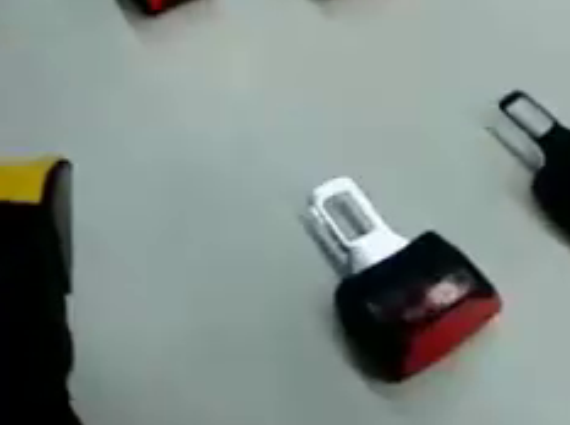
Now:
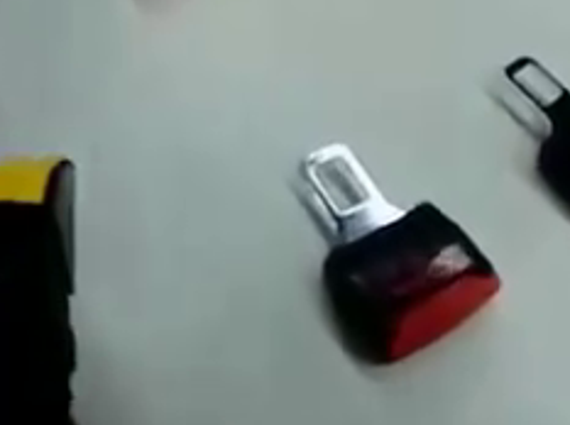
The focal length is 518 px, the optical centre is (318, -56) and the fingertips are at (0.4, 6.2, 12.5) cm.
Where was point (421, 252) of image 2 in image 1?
[427, 278]
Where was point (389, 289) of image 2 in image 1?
[398, 314]
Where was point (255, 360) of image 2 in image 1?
[270, 384]
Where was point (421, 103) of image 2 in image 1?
[420, 137]
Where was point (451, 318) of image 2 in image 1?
[456, 339]
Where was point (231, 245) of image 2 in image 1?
[242, 276]
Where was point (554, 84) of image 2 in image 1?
[545, 116]
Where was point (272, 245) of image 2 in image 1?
[282, 276]
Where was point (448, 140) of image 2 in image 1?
[446, 172]
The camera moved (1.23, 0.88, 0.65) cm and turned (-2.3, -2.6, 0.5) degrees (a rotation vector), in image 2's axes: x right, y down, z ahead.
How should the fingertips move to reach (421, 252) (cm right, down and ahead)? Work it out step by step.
In image 1: (427, 278)
Lens distortion: too large to triangulate
Estimated depth ≈ 14.5 cm
Right of the camera ≈ 3.4 cm
Down from the camera ≈ 10.1 cm
Offset = (right, down, depth) − fingertips = (3.4, 10.1, 14.5) − (0.4, 6.2, 12.5) = (3.0, 3.9, 2.0) cm
Between the fingers? no
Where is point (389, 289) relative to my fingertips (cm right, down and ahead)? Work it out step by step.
In image 1: (398, 314)
Lens distortion: too large to triangulate
Estimated depth ≈ 13.6 cm
Right of the camera ≈ 2.2 cm
Down from the camera ≈ 10.9 cm
Offset = (right, down, depth) − fingertips = (2.2, 10.9, 13.6) − (0.4, 6.2, 12.5) = (1.8, 4.7, 1.1) cm
Between the fingers? no
